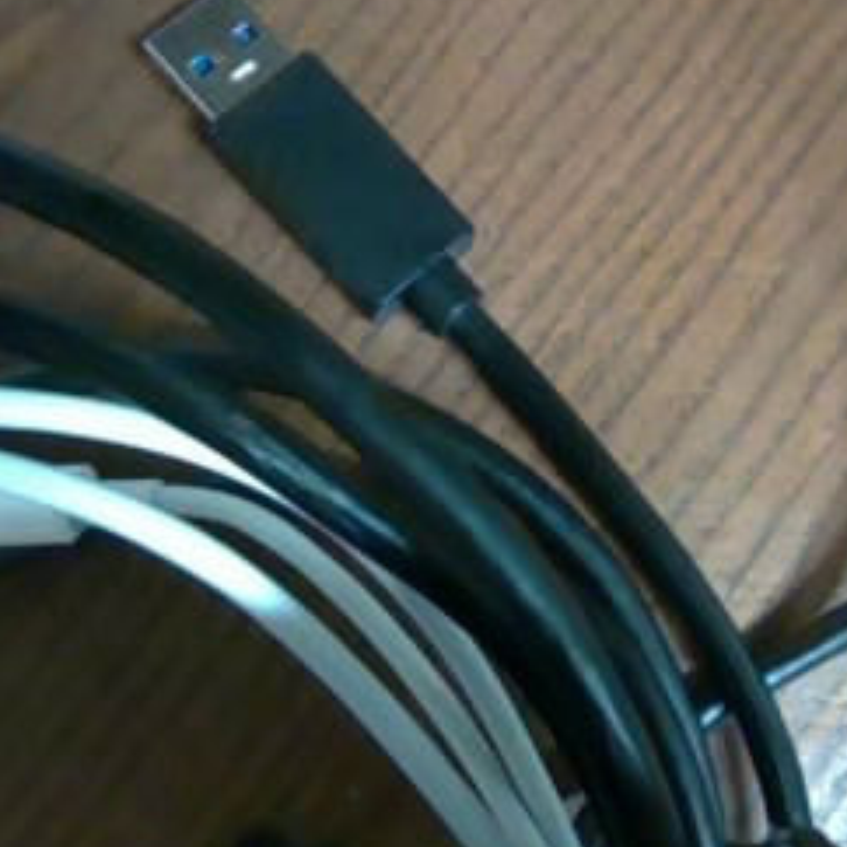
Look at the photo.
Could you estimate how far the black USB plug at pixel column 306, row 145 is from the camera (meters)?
0.127 m

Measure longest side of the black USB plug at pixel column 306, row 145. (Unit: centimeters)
4.7 cm

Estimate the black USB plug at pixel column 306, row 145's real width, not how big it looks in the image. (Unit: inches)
0.6 in

